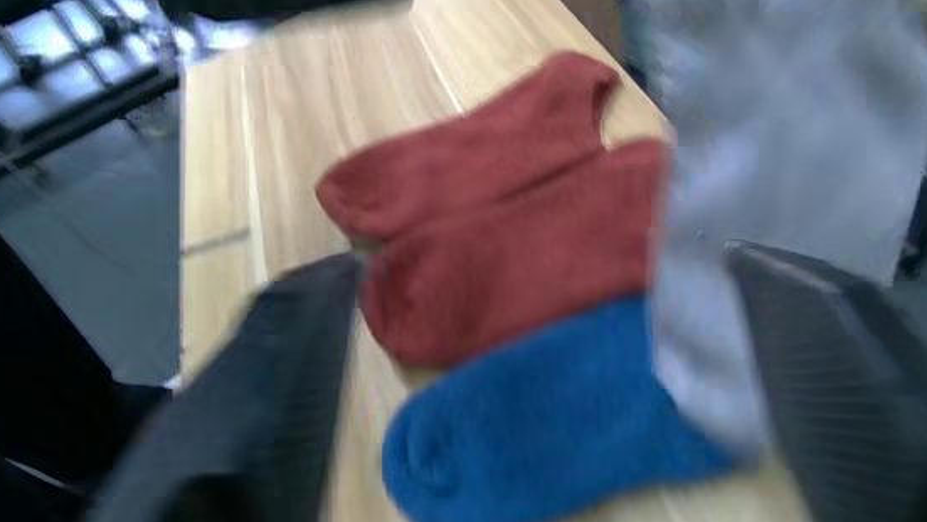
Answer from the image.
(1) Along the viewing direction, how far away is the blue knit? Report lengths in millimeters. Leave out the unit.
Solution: 278
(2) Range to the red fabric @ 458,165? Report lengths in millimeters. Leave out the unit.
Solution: 395
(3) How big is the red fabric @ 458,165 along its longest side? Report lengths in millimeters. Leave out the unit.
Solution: 190
